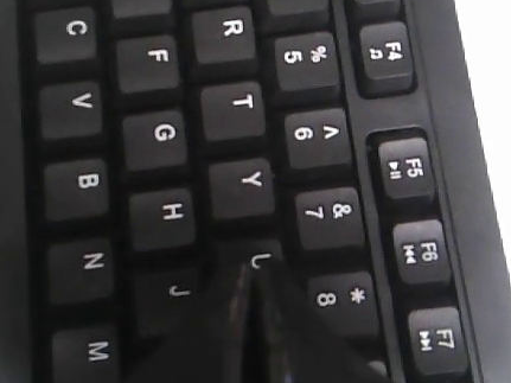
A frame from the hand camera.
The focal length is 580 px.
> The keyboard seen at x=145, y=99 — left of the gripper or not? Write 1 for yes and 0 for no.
1
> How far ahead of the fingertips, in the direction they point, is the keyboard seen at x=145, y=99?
I'd say 39 mm.
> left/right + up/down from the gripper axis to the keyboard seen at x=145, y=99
Shift 26 mm to the left and 40 mm up.
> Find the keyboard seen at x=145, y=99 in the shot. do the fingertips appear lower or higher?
The fingertips are lower in the shot.
